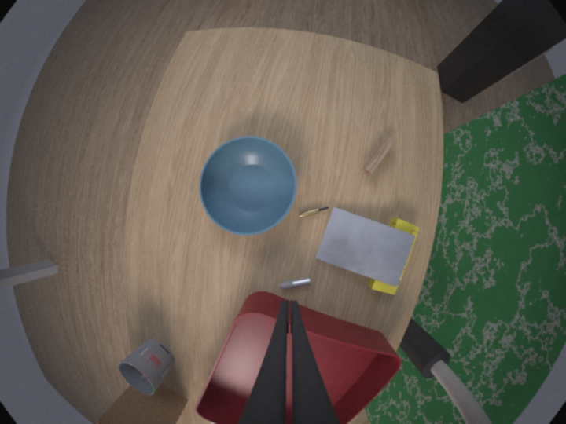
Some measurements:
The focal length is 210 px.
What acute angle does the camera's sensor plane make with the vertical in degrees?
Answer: 88 degrees
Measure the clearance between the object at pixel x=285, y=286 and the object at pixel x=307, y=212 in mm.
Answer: 104mm
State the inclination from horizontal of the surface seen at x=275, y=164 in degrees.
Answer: 40 degrees
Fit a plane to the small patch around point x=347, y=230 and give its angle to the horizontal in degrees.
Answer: 14 degrees
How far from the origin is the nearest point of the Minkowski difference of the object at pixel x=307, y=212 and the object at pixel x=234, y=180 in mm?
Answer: 28mm
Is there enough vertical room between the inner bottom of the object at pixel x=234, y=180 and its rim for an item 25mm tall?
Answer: yes
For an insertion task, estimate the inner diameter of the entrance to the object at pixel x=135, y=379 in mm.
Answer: 90mm
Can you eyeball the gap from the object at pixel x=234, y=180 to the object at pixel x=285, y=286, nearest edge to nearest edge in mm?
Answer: 100mm
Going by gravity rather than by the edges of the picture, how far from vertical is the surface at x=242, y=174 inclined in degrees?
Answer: 90 degrees
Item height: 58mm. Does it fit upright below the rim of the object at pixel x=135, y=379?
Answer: yes
